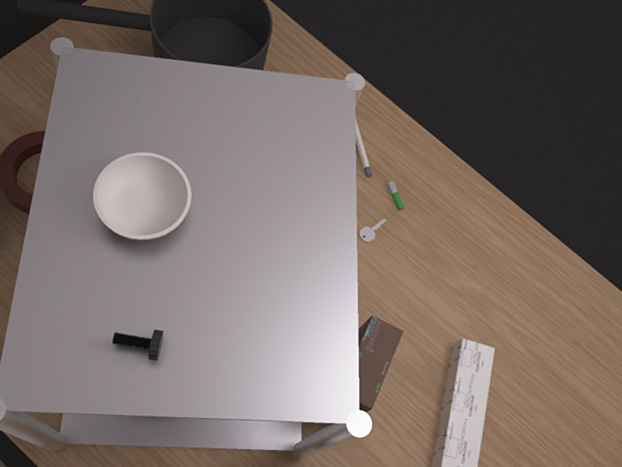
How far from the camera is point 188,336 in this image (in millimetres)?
548

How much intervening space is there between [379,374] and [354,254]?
163 mm

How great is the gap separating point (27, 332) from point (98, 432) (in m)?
0.301

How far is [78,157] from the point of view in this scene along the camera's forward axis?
0.590 meters

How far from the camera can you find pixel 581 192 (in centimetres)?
203.6

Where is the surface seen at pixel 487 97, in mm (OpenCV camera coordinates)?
(563, -432, 2110)

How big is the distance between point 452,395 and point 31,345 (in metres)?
0.528

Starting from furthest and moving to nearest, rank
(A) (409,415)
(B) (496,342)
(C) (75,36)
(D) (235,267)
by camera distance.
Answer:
(C) (75,36), (B) (496,342), (A) (409,415), (D) (235,267)

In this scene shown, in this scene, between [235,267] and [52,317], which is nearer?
[52,317]

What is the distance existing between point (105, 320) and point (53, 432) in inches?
8.78

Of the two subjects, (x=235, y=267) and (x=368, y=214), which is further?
(x=368, y=214)

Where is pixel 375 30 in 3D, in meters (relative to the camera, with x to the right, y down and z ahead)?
(0.209, -0.651, 2.131)

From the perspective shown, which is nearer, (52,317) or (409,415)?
(52,317)

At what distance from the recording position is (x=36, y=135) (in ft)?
2.920

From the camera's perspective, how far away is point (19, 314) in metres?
0.531

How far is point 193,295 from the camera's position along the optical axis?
0.562 m

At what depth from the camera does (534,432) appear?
0.882 m

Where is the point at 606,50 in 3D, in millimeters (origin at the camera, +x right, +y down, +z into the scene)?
(1013, -626, 2276)

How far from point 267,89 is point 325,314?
0.232 metres

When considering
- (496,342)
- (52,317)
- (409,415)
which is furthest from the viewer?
(496,342)

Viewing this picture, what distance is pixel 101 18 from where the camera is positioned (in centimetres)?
88.5

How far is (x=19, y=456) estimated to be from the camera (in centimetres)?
149.2

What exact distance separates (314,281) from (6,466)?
1.222 m
